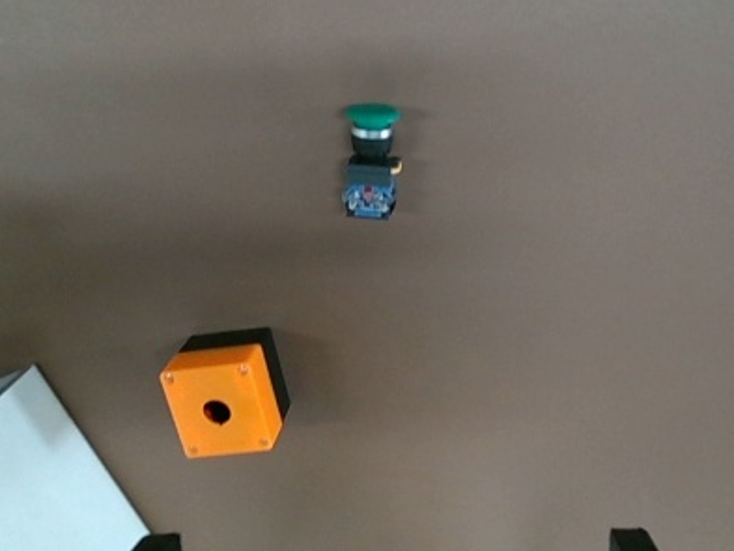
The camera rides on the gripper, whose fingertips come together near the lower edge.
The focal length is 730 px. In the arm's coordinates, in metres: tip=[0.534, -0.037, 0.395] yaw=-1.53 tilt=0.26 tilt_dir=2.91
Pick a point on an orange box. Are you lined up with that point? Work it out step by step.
Orange box: pixel (223, 383)
Spot straight below the gripper: (462, 164)
Offset right in the picture ~ -0.180 m
Offset up in the picture ~ -0.156 m
Picture right, in the arm's axes = (cos(yaw), sin(yaw)) = (cos(-1.53), sin(-1.53)) = (0.041, -0.999)
Picture up, in the arm's axes = (-sin(yaw), cos(yaw)) = (0.999, 0.041)
Move = offset right * picture right + offset up * picture up = -0.180 * (0.041, -0.999) + (-0.156) * (0.999, 0.041) = (-0.163, 0.173) m
Goal = tip + move = (0.534, -0.037) + (-0.163, 0.173) = (0.371, 0.136) m
Distance to move = sqrt((-0.163)**2 + 0.173**2) = 0.238 m
Lined up (within 0.02 m)? 0.238 >= 0.02, so no
